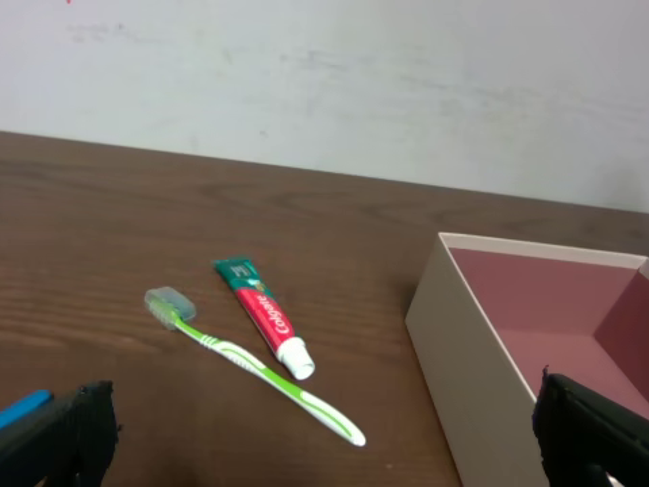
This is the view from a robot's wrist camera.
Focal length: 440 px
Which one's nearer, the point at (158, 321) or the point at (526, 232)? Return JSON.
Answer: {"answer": "point at (158, 321)"}
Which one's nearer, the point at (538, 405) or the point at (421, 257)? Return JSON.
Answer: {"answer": "point at (538, 405)"}
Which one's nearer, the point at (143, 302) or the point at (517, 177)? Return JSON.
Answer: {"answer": "point at (143, 302)"}
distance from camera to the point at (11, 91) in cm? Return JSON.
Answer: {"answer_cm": 52.0}
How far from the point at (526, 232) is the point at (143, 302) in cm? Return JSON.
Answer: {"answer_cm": 47.8}
